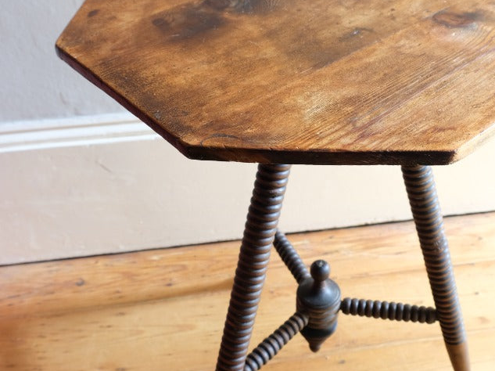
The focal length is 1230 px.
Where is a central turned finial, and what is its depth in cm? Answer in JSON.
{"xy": [318, 304], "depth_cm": 152.0}
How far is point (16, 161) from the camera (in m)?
1.81
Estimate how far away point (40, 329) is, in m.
1.78
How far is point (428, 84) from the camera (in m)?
1.21
